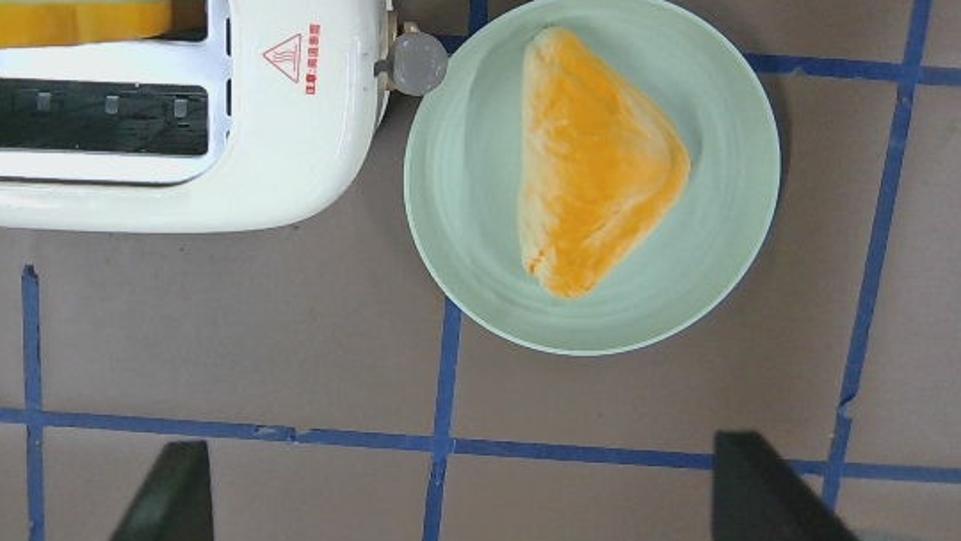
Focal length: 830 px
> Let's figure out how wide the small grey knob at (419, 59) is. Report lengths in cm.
2.5 cm
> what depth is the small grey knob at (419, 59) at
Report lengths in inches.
12.4 in
